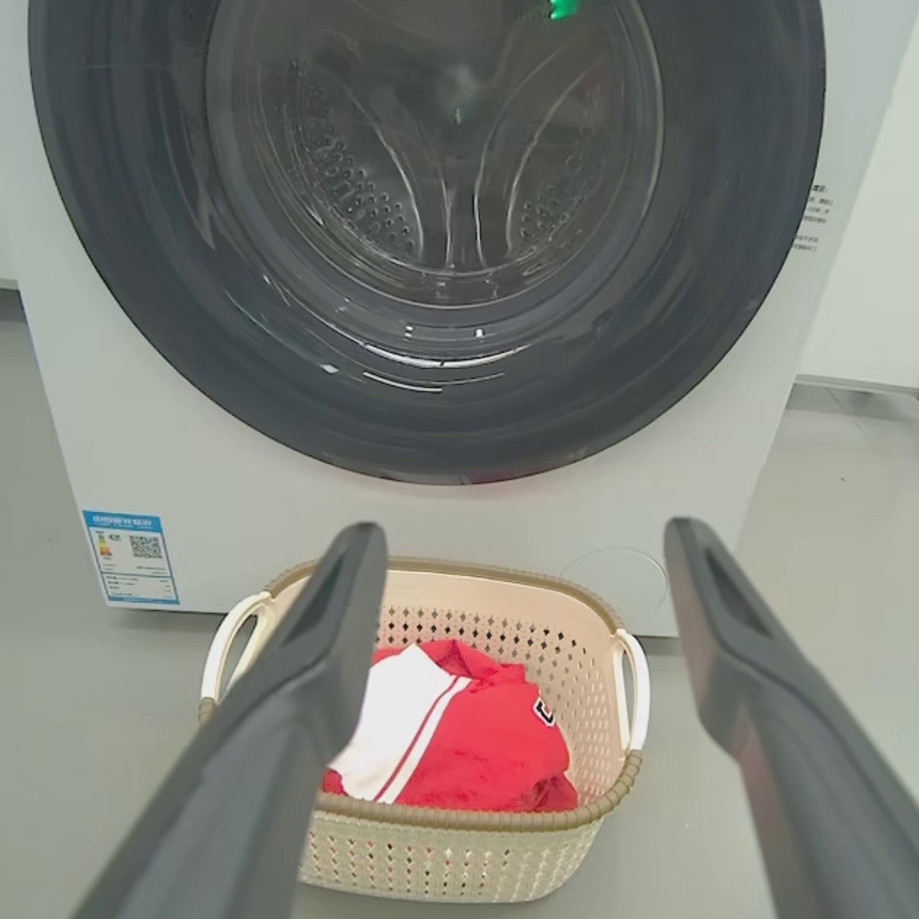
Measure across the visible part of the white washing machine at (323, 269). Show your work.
Real span ≈ 59.4 cm
Edges: (18, 269), (827, 269)
Apparent span = 827 - 18 = 809 px
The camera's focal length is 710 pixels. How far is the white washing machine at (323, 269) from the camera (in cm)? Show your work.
Depth = focal length × real span / apparent span = 710 × 59.4 / 809 = 52.1 cm
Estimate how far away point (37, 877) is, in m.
0.435
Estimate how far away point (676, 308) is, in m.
0.506
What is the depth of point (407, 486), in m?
0.606
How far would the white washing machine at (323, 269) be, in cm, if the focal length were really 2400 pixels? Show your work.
Depth = focal length × real span / apparent span = 2400 × 59.4 / 809 = 176.2 cm
